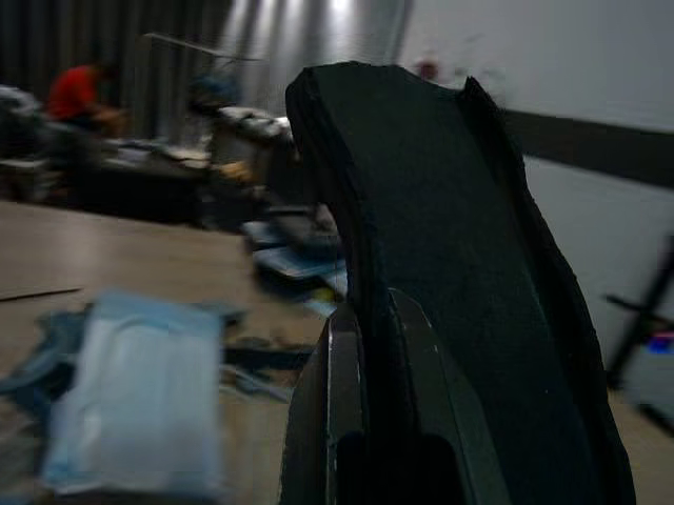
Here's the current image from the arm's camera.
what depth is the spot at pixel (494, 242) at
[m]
roughly 0.154 m

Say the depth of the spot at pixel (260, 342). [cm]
roughly 41.1 cm

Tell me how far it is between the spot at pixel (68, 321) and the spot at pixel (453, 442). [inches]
roughly 15.7 in

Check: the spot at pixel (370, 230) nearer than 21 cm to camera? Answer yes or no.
yes

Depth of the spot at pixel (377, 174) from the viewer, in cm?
roughly 14.6 cm

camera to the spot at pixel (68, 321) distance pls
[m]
roughly 0.371 m

